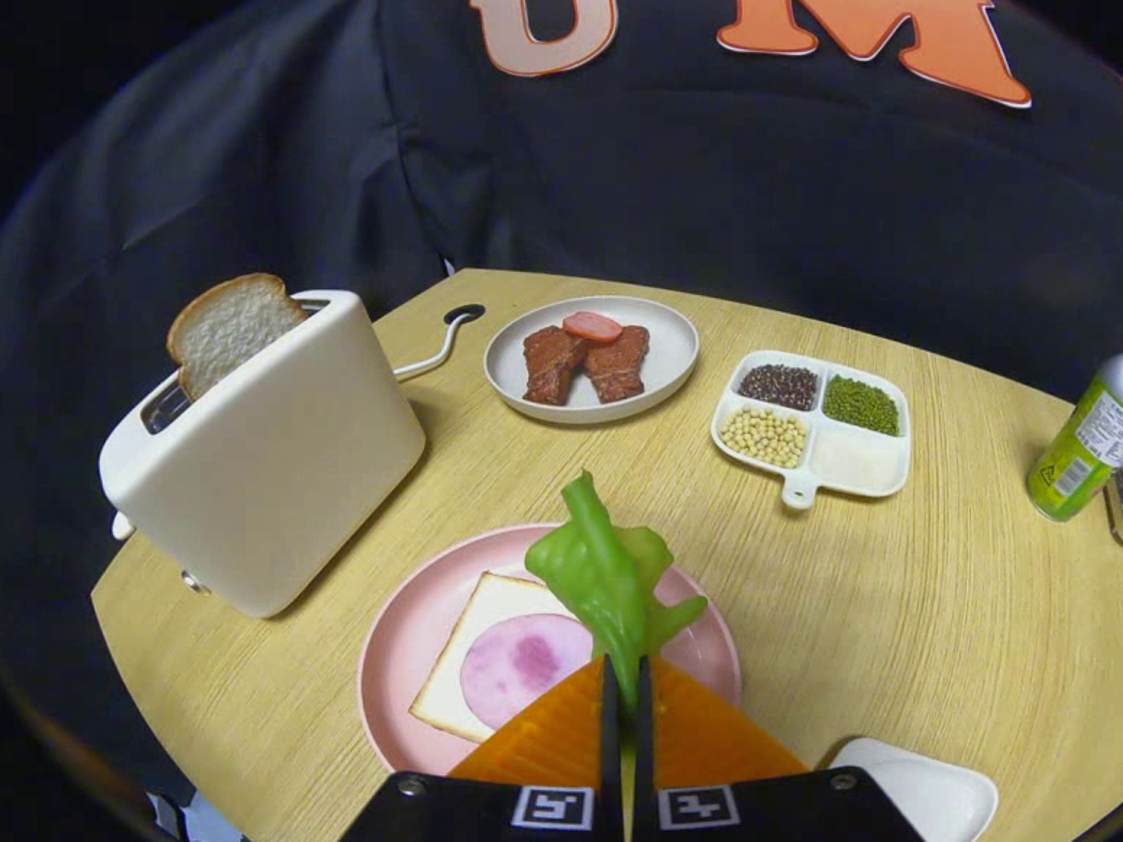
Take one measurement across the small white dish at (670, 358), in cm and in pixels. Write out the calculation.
True size ≈ 20.7 cm
Edge pixels: (485, 369), (697, 351)
Size in the image = √((697 - 485)² + (369 - 351)²) = 213 px
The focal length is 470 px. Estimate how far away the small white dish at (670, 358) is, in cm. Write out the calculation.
Depth = focal length × true size / size in the image = 470 × 20.7 / 213 = 45.7 cm
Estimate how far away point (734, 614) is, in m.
0.267
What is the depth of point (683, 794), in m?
0.064
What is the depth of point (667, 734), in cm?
9.4
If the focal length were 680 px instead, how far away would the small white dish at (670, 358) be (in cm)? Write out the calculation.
Depth = focal length × true size / size in the image = 680 × 20.7 / 213 = 66.1 cm
